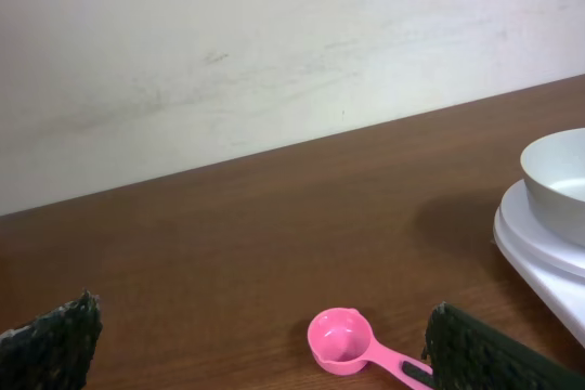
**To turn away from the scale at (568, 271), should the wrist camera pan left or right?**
left

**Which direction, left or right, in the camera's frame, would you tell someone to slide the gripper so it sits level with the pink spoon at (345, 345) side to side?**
right

